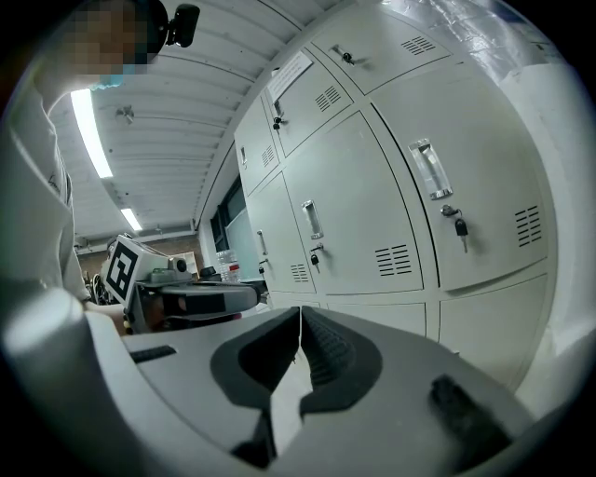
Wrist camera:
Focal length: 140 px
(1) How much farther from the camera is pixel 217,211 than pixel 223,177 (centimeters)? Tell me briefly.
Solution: Roughly 113.8 centimetres farther from the camera.
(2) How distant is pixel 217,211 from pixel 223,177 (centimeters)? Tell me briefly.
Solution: Straight line: 146.4 centimetres.
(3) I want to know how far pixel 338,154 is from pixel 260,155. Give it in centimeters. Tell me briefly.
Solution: The distance is about 36.9 centimetres.
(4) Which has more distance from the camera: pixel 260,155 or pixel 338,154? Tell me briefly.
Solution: Pixel 260,155.
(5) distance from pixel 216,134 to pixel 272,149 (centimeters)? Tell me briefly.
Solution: About 206.3 centimetres apart.
